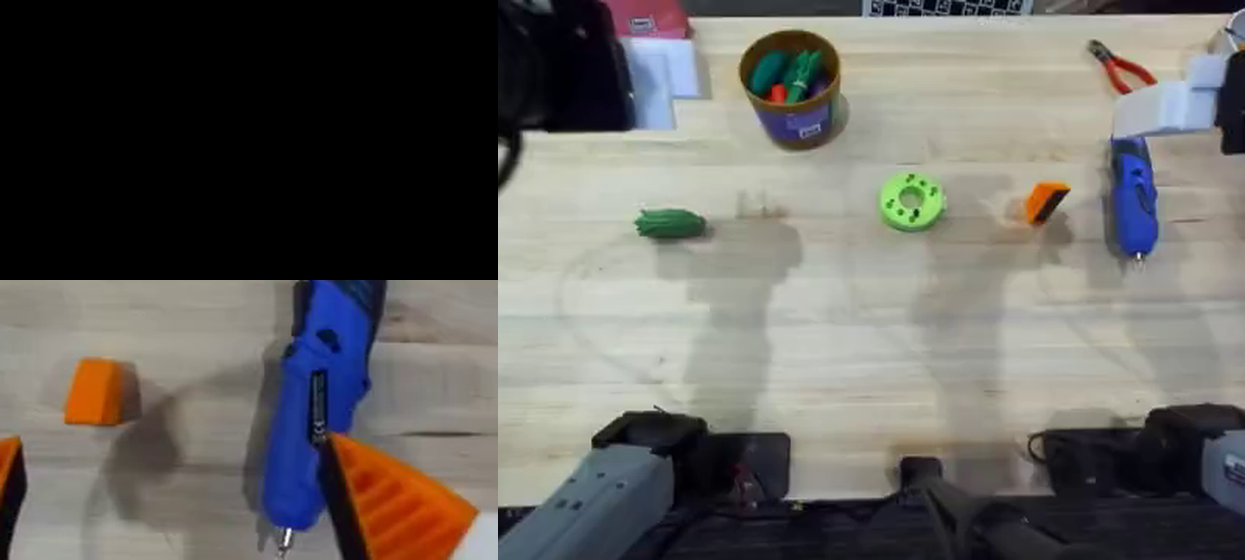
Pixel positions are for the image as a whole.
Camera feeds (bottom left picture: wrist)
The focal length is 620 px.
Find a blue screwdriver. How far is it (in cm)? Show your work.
Pixel: (334, 365)
Edges: (282, 359), (369, 376)
Span in the image = sqrt((369 - 282)**2 + (376 - 359)**2) = 89 px
Real span ~ 5.3 cm
Depth = focal length * real span / span in the image = 620 * 5.3 / 89 = 36.9 cm
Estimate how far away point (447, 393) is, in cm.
40.3
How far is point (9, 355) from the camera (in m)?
0.41
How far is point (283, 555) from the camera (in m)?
0.40
